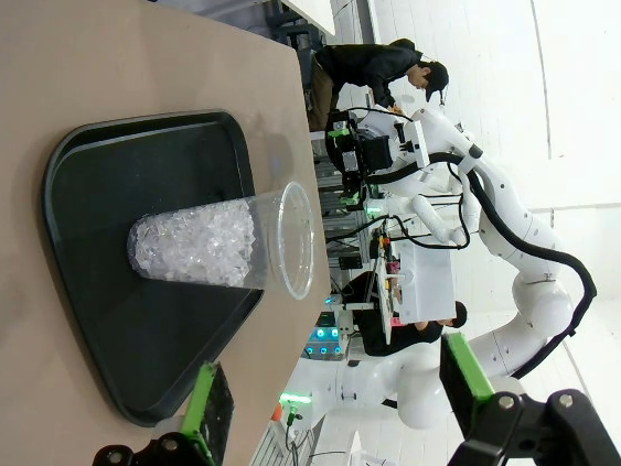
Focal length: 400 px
The distance from the camera to the surface at (222, 356) is 19 in.
The camera is separated from the surface at (617, 158) by 127 in.
Measured point to point, the surface at (197, 61) and the surface at (222, 356) are 15 in apart.
